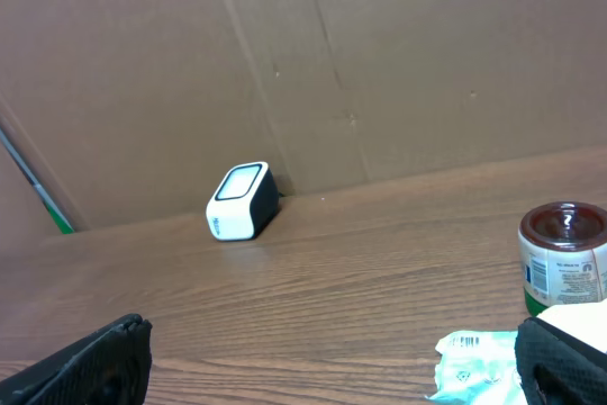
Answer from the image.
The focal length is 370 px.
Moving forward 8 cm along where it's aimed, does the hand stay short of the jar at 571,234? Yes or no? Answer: yes
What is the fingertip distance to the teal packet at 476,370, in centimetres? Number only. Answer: 18.8
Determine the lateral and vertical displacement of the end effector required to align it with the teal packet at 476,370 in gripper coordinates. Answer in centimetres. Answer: right: 8.9, down: 13.2
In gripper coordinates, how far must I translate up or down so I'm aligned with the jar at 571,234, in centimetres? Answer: down: 5.9
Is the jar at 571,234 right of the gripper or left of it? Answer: right
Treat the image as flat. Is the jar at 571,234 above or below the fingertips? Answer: above
